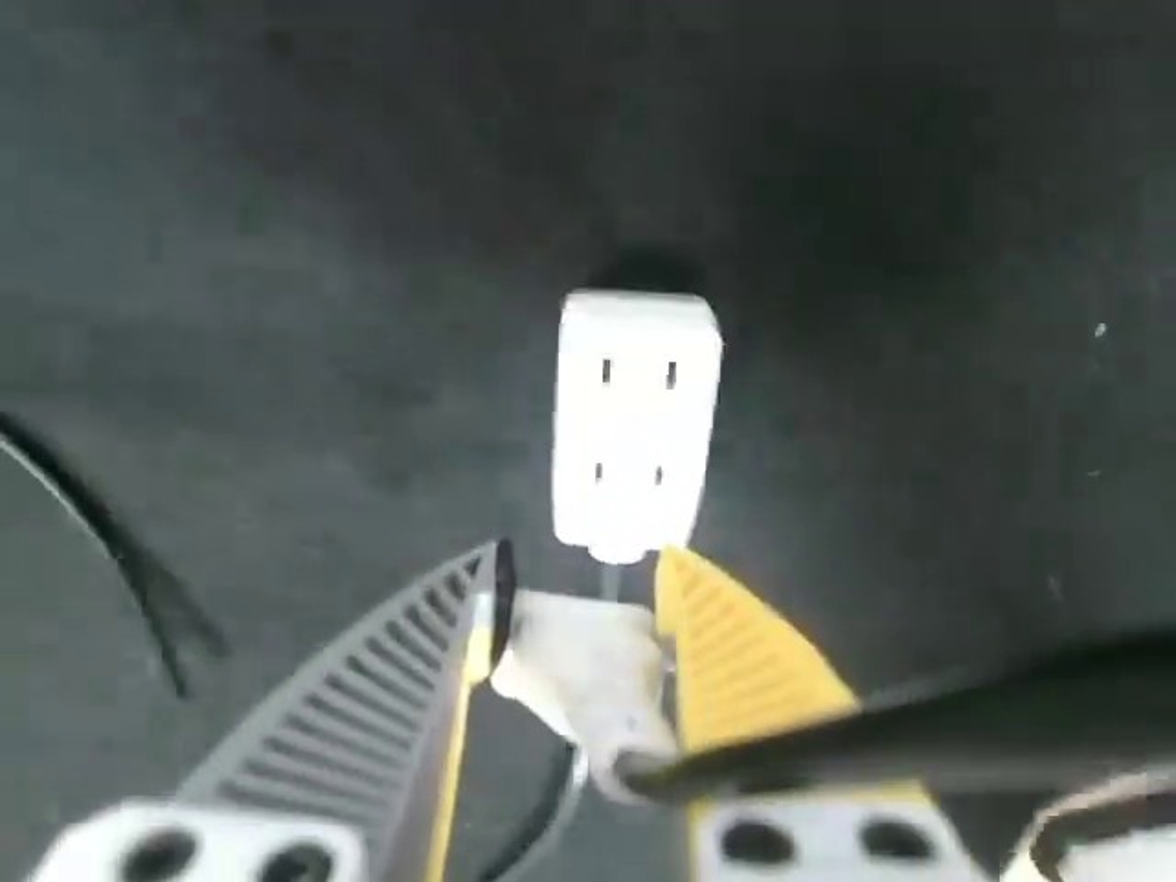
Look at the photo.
- the white plug seen at [638, 353] - width: 29 millimeters
- real length of the white plug seen at [638, 353]: 54 millimeters
- the white plug seen at [638, 353] depth: 152 millimeters
